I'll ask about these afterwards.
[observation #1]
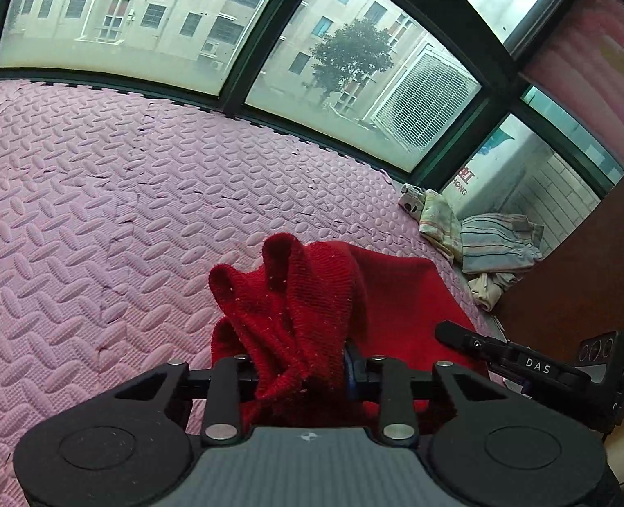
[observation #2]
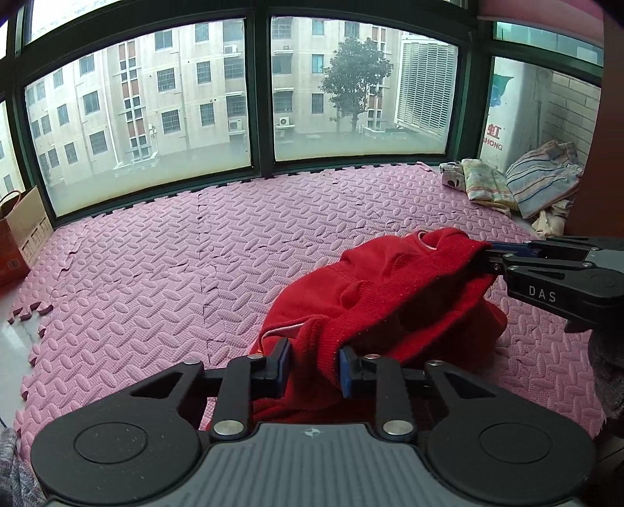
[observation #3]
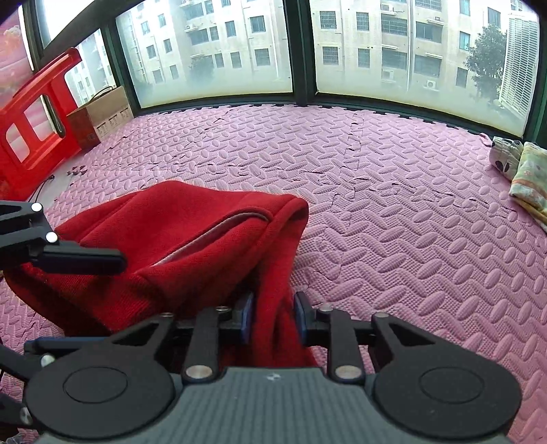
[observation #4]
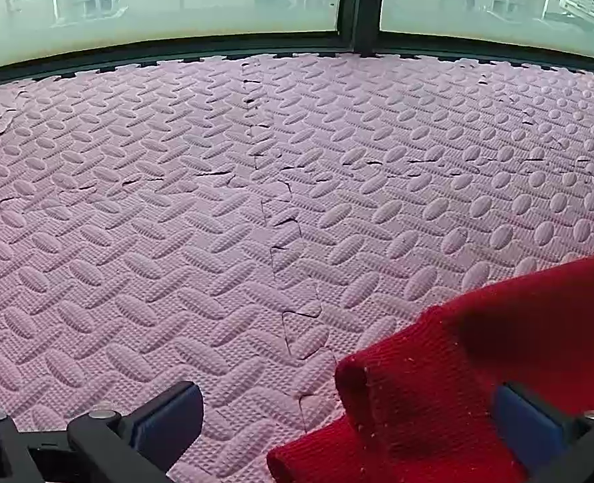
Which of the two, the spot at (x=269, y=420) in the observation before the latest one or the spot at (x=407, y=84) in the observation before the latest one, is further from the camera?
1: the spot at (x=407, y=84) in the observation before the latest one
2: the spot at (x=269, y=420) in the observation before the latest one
1
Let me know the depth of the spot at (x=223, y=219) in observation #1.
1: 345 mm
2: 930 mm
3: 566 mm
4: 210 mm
1
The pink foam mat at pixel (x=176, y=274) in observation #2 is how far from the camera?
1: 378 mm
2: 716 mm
1
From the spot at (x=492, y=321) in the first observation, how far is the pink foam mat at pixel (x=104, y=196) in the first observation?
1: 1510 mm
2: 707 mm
2
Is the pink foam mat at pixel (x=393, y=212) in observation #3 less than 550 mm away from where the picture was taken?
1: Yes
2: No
1
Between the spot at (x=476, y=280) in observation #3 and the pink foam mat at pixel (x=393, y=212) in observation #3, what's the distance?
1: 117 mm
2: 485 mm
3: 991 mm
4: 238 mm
1
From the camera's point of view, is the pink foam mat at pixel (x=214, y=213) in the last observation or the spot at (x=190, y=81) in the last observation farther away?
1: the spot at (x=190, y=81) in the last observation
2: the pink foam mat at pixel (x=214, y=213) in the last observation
1
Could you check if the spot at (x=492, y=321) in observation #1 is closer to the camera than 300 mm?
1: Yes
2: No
2
